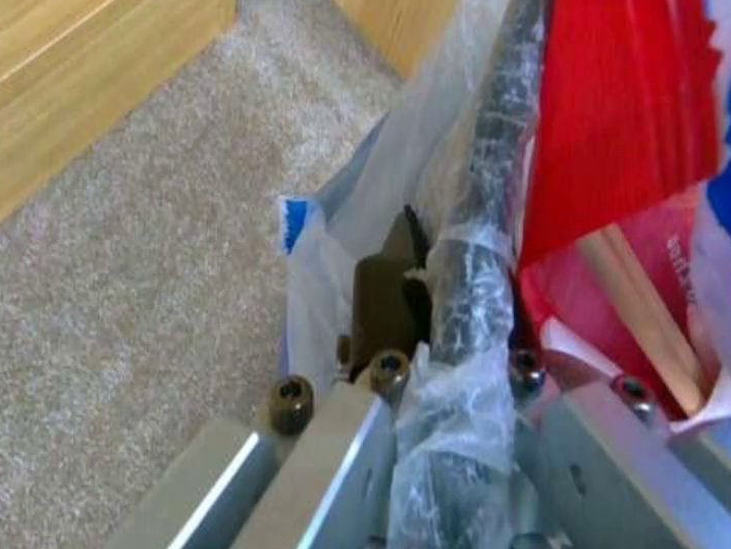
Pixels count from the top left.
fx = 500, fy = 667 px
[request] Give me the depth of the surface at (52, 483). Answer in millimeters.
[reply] 318mm
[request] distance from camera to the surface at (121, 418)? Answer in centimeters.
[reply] 34cm
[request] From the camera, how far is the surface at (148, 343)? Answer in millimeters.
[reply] 355mm
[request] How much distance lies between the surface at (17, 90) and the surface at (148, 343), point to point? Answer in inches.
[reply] 6in
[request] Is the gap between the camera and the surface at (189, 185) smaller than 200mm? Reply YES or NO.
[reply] NO
